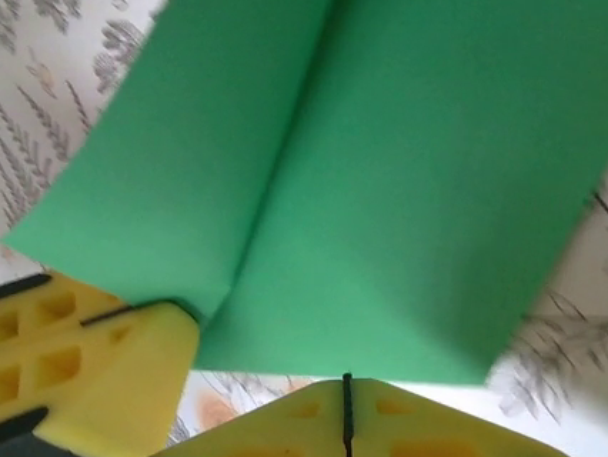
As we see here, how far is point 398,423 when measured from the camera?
2.91 inches

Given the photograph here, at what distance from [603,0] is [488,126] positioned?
23 mm

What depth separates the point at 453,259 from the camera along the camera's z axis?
0.314 ft

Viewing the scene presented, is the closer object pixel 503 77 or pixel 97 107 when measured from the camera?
pixel 503 77

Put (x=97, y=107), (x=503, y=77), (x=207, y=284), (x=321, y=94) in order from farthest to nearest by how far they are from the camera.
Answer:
(x=97, y=107)
(x=207, y=284)
(x=321, y=94)
(x=503, y=77)

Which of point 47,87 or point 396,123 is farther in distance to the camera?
point 47,87

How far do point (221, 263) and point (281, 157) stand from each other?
0.031 meters

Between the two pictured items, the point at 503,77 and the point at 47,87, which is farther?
the point at 47,87

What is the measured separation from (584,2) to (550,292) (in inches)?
1.73

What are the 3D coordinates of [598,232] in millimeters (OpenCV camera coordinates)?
(42, 1, 77)

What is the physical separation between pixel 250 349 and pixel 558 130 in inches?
4.01

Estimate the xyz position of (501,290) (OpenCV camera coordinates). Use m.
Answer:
(0.033, 0.010, 0.092)

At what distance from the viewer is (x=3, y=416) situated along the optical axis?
12.3cm

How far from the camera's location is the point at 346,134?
0.100 metres

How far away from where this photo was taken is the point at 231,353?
0.517 feet

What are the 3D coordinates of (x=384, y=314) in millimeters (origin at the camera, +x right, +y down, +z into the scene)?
(16, 17, 112)

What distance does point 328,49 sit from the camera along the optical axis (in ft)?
0.313

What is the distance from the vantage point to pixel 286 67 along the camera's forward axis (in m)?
0.096

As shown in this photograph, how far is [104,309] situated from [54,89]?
8.6 centimetres

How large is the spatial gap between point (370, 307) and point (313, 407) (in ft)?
0.120

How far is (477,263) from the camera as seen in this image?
93 millimetres

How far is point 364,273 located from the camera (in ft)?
0.364

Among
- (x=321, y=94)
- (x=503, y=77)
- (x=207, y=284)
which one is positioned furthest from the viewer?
(x=207, y=284)
